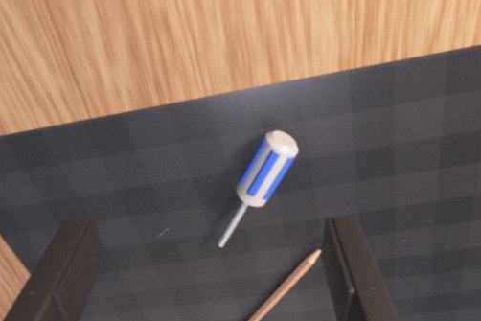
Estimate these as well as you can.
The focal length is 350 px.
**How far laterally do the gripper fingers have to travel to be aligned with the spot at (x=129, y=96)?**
Left: 0.054 m.

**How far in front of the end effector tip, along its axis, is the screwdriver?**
Approximately 0.075 m.

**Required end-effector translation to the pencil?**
Right: 0.041 m, down: 0.163 m and forward: 0.093 m.

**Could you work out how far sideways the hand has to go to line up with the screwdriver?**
Right: 0.024 m.

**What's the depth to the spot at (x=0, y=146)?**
Approximately 0.223 m.

